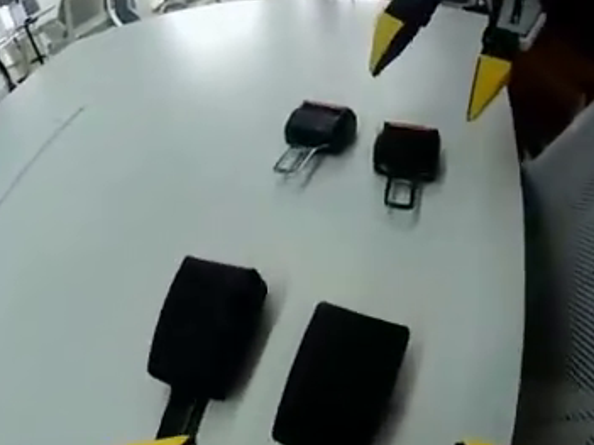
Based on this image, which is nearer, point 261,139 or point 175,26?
point 261,139

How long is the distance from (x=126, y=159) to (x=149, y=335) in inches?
7.38

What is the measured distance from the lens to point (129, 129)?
0.347 m

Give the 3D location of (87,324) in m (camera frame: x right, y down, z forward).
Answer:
(-0.143, 0.063, 0.205)

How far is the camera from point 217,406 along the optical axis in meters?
0.167

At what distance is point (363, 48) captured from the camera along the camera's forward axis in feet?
1.329

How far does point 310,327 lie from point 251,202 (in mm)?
120

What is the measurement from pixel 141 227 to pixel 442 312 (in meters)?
0.216

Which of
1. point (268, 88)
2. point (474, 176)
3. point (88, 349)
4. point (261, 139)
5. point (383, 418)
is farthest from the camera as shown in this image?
point (268, 88)

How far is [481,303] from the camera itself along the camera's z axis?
0.186 m

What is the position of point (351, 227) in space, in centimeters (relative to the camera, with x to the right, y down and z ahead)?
(3.5, 0.3, 23.1)

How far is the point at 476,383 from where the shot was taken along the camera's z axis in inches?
6.24

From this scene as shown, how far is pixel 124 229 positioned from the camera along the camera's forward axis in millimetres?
254

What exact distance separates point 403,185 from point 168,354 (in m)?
0.190

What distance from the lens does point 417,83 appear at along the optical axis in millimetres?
340

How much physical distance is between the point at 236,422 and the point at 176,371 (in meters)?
0.040

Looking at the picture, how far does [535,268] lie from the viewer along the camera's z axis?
205 millimetres

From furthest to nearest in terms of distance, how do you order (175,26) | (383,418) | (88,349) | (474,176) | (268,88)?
1. (175,26)
2. (268,88)
3. (474,176)
4. (88,349)
5. (383,418)

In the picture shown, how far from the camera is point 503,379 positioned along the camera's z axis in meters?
0.157

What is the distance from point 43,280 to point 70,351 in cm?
7.8

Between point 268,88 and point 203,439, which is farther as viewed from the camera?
point 268,88

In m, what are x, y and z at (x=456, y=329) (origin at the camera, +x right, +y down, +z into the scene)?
(0.088, 0.058, 0.179)

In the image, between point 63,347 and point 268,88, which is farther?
point 268,88
